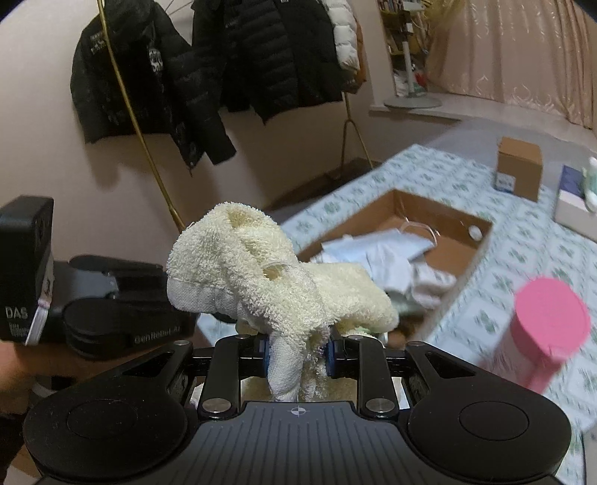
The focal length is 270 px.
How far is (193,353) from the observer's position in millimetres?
86

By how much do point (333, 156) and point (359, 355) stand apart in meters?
1.84

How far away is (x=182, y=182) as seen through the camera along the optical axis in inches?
50.26

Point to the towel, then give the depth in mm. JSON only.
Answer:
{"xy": [261, 276], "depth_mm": 105}

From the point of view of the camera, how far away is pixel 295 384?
9.6 cm

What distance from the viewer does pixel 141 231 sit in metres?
1.25

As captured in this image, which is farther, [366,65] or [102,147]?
[366,65]

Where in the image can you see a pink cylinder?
[549, 325]

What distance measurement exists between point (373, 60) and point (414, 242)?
5.333 ft

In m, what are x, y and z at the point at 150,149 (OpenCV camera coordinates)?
(-0.674, -0.500, 1.093)

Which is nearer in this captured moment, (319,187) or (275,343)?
(275,343)

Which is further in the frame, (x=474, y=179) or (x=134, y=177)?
(x=134, y=177)

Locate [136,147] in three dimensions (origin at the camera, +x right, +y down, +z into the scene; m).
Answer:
(-0.743, -0.508, 1.066)

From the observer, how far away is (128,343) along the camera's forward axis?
12.8 centimetres

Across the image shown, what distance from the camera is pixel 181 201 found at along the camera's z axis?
131.7 centimetres

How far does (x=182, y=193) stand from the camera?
1.30 meters

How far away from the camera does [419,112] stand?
137.5 cm

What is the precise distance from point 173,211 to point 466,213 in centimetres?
107.6

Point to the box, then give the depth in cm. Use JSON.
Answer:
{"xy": [429, 209], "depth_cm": 46.8}

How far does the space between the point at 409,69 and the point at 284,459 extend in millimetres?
1923
